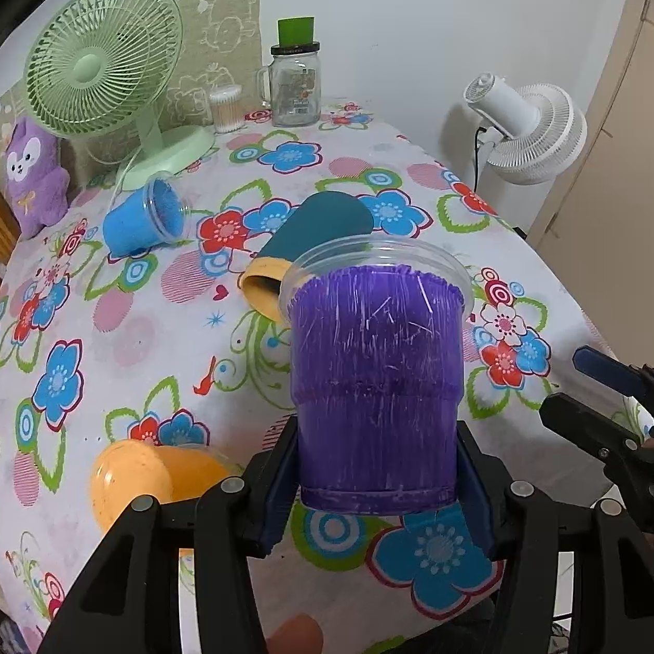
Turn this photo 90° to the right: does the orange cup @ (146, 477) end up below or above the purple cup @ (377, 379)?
above
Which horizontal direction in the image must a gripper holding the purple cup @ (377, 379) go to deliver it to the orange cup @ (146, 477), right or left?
left
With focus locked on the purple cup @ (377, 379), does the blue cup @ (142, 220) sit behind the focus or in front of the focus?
behind the focus
